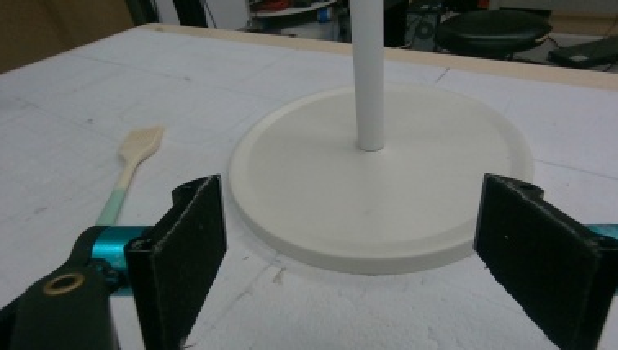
whether point <514, 84> is farther from the viewer than point <414, 152>
Return a boolean.
true
camera to point <208, 69> distance pls
Measure in mm. Roughly is fine. Leave out the unit.
456
distance point <200, 290> and point <103, 334>
Measure in mm. Roughly is fine. Leave out the unit.
36
